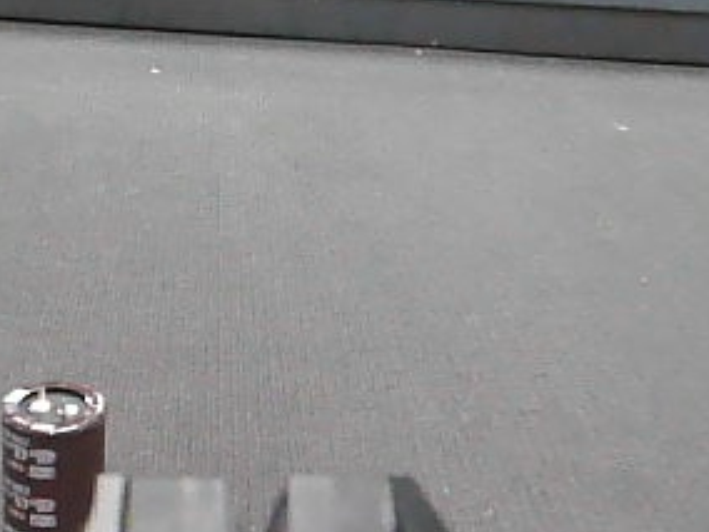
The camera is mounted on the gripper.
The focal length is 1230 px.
Tell me how far into the scene pixel <592, 171> sits, measured from the camera. Tell me briefly. 0.739 m, roughly.
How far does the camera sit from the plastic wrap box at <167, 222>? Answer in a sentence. I can't answer that: there isn't a plastic wrap box in the photo.
Find the worktop and give the pixel. <580, 295>
What is the direct line distance between pixel <88, 483> and the cylindrical capacitor at <51, 468>? Tell me briefly. Around 0.017 m.
